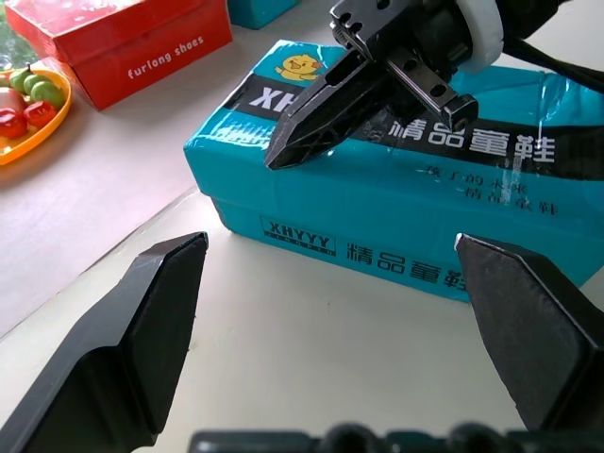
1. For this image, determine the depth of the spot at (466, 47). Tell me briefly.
The depth is 0.157 metres.
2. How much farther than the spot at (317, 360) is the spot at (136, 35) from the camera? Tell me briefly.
by 0.154 metres
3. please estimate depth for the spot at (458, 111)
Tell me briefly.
Somewhere near 0.141 metres.
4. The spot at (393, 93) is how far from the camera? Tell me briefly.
It's 0.178 metres away.
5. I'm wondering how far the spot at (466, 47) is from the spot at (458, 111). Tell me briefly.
It comes to 0.038 metres.
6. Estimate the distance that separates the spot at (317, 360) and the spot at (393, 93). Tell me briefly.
Roughly 0.151 metres in a straight line.
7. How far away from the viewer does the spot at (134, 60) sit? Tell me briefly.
Looks like 0.383 metres.
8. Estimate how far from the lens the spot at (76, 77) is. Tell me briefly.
The spot at (76, 77) sits about 0.354 metres away.
